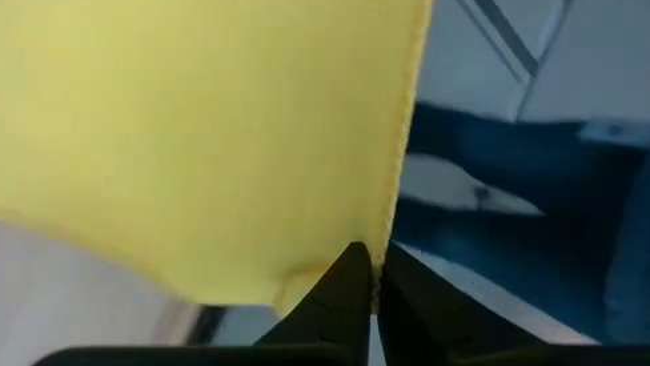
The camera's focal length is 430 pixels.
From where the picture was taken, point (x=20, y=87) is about 18.7 cm away.
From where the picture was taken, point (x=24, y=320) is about 23.0 cm away.
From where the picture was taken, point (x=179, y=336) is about 28.7 cm away.
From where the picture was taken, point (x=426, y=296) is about 7.3 cm away.
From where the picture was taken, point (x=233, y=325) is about 31.0 cm away.
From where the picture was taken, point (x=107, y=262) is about 24.9 cm away.
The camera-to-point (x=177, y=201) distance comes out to 19.9 cm.
